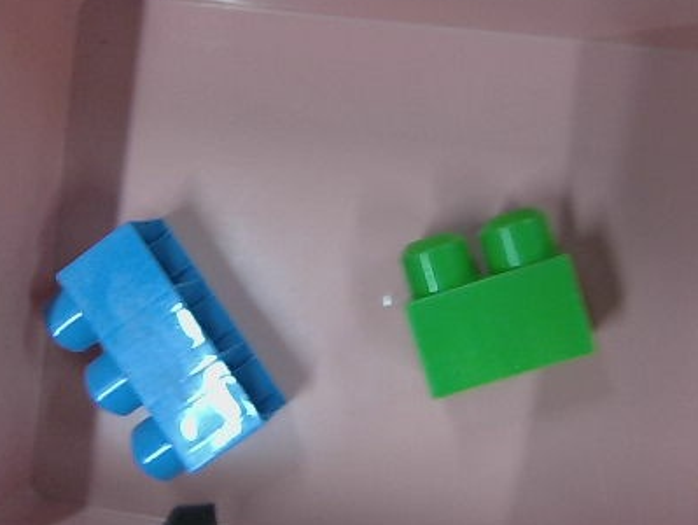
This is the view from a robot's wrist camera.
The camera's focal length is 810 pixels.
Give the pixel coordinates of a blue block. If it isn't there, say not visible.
(x=167, y=371)
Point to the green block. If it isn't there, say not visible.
(x=499, y=315)
